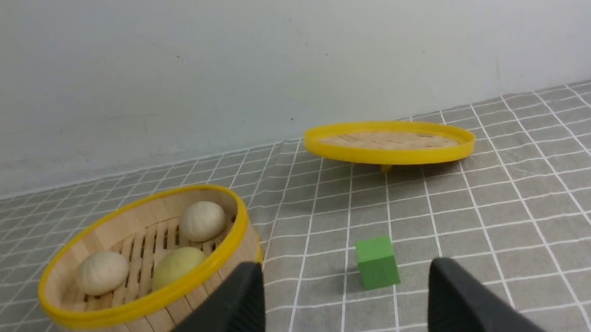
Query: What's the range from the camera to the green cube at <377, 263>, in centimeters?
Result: roughly 43.4 cm
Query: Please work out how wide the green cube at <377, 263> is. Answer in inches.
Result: roughly 1.3 in
